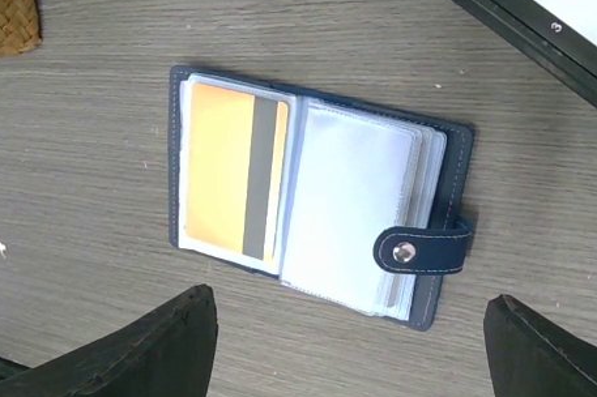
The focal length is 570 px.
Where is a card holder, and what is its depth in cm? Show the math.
Pixel: (318, 176)
Endpoints: (290, 287), (334, 96)
Apparent span = √((334 - 290)² + (287 - 96)²) = 196 px
Actual span ≈ 10.1 cm
Depth = focal length × actual span / apparent span = 570 × 10.1 / 196 = 29.4 cm
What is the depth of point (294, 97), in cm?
26.9
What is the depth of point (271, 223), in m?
0.293
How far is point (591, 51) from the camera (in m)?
0.187
